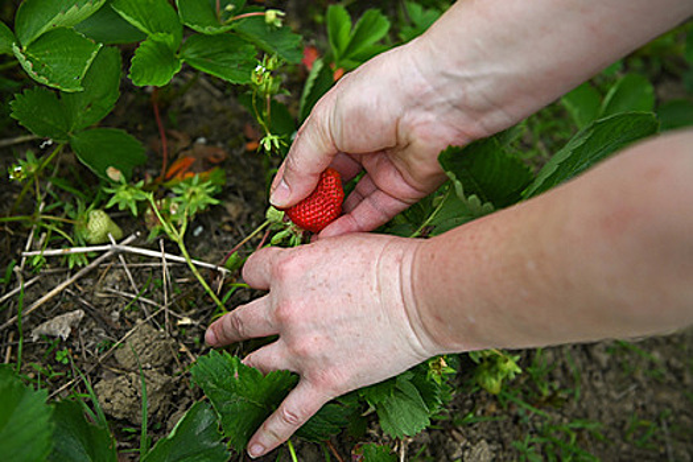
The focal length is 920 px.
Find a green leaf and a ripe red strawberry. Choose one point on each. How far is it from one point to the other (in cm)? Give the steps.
Green leaf: at (593, 148), depth ≈ 42.4 cm
Ripe red strawberry: at (320, 203), depth ≈ 44.0 cm
Gap in the image plane ≈ 12.9 cm
Depth gap = 44.0 − 42.4 = 1.6 cm
Straight-line distance = √(gap in the image plane² + depth gap²) = √(12.9² + 1.6²) = 13.0 cm
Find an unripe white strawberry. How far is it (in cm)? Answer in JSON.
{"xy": [99, 227], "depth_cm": 48.7}
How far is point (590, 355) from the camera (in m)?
0.576
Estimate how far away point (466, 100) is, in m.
0.405
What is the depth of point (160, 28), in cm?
45.8
